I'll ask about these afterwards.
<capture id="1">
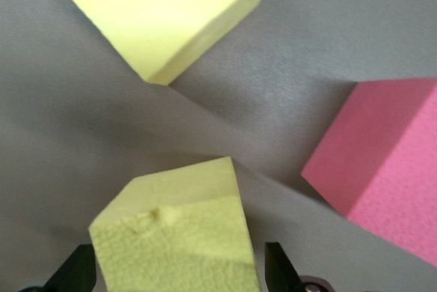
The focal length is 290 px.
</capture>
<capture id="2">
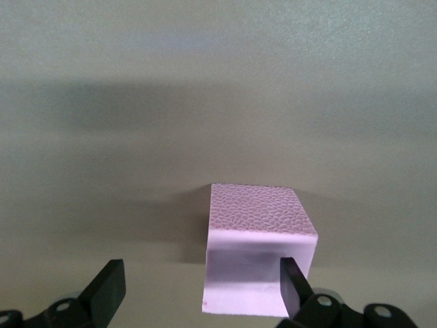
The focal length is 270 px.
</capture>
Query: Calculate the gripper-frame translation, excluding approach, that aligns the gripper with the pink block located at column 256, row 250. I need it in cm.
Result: right: 3.0 centimeters / up: 1.8 centimeters
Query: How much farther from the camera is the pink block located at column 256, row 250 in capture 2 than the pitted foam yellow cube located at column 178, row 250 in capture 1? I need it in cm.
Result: 3.4 centimeters
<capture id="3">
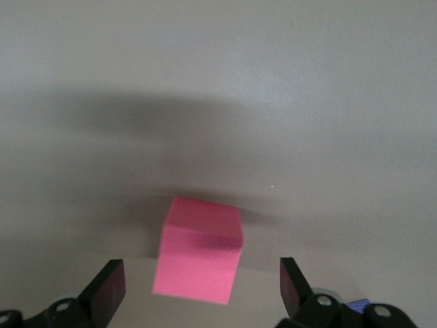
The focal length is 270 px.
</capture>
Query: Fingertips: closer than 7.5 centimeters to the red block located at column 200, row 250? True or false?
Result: true
